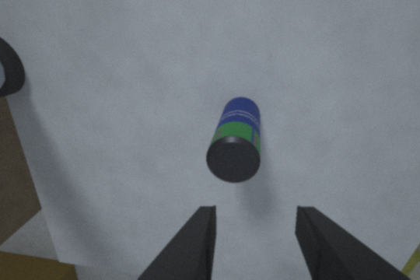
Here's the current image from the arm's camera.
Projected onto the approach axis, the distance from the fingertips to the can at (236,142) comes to 11.5 cm.
